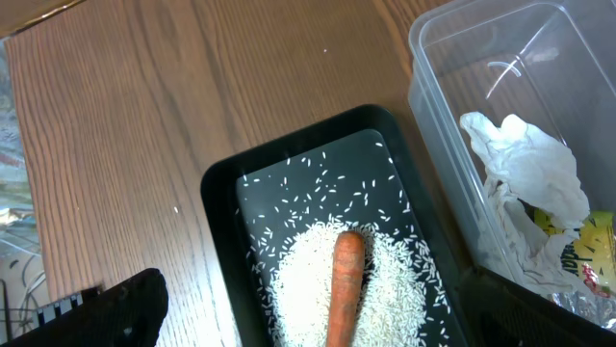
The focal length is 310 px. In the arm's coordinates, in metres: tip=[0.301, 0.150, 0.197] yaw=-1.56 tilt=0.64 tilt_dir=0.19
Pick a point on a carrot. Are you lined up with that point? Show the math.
Carrot: pixel (349, 254)
Spot straight below the gripper: (335, 248)
Offset right in the image ~ 0.013 m
Offset up in the image ~ -0.005 m
Image right, in the arm's axes = (cos(yaw), sin(yaw)) = (cos(-1.56), sin(-1.56)) = (0.011, -1.000)
Image up, in the arm's axes = (-sin(yaw), cos(yaw)) = (1.000, 0.011)
Move = offset right * image right + offset up * image up = 0.013 * (0.011, -1.000) + (-0.005) * (1.000, 0.011) = (-0.005, -0.013) m
Goal = tip + move = (0.301, 0.150) + (-0.005, -0.013) = (0.296, 0.137) m
Distance to move = sqrt((-0.005)**2 + (-0.013)**2) = 0.014 m
Lined up (within 0.02 m)? 0.014 < 0.02, so yes
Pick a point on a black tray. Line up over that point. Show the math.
Black tray: pixel (241, 199)
Spot straight below the gripper: (335, 248)
Offset right in the image ~ -0.097 m
Offset up in the image ~ 0.045 m
Image right, in the arm's axes = (cos(yaw), sin(yaw)) = (cos(-1.56), sin(-1.56)) = (0.011, -1.000)
Image up, in the arm's axes = (-sin(yaw), cos(yaw)) = (1.000, 0.011)
Move = offset right * image right + offset up * image up = -0.097 * (0.011, -1.000) + 0.045 * (1.000, 0.011) = (0.044, 0.097) m
Goal = tip + move = (0.301, 0.150) + (0.044, 0.097) = (0.345, 0.247) m
Distance to move = sqrt(0.044**2 + 0.097**2) = 0.107 m
Lined up already (within 0.02 m)? 0.107 >= 0.02, so no
